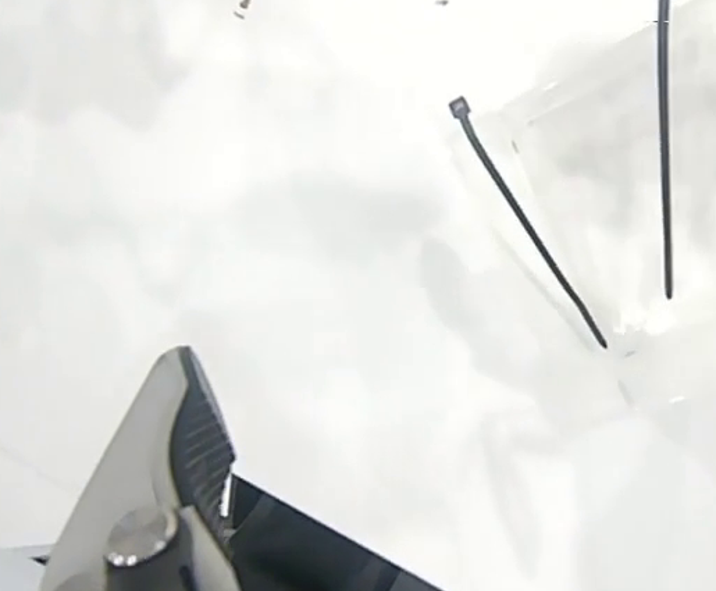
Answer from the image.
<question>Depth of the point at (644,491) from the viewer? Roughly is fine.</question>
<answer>20 cm</answer>
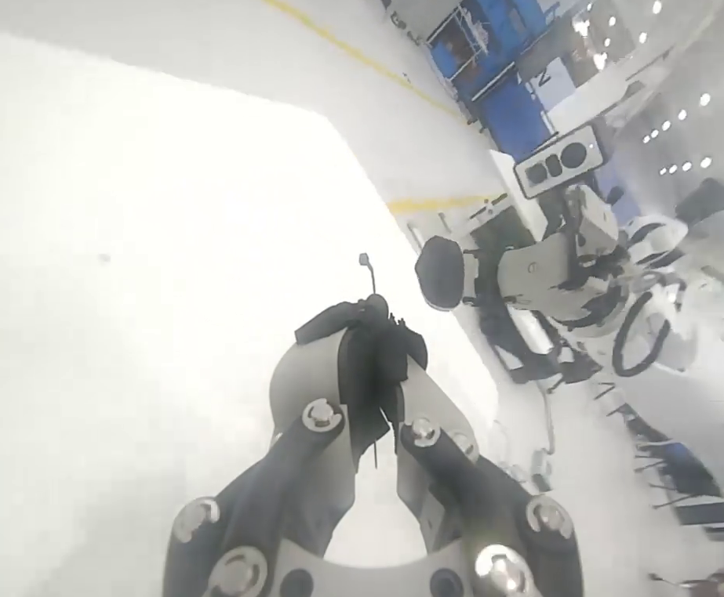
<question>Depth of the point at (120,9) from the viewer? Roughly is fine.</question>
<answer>139 cm</answer>
